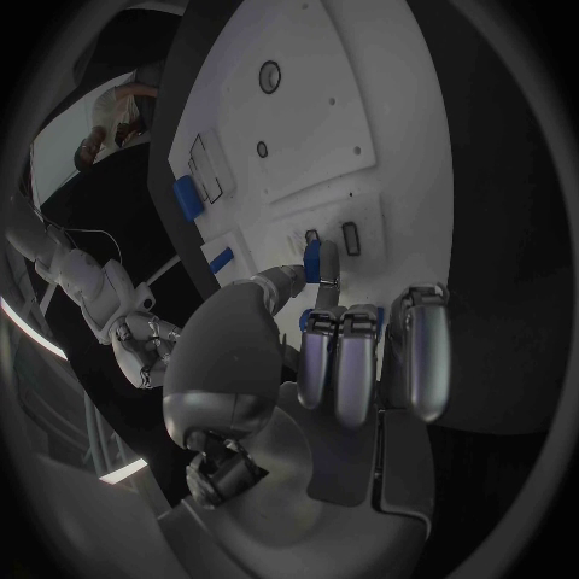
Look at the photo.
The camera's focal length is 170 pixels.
the spot at pixel (306, 144) depth value: 4 in
the spot at pixel (211, 286) camera range: 17 in
the spot at pixel (427, 205) range from camera: 3 in
the spot at pixel (384, 168) depth: 4 in
distance between the spot at pixel (235, 136) and the spot at pixel (384, 168): 6 in
the spot at pixel (221, 176) depth from viewpoint: 6 in
straight-line distance the spot at pixel (427, 205) to the spot at pixel (211, 286): 18 in
how much farther the spot at pixel (174, 168) is than the spot at pixel (235, 136): 3 in
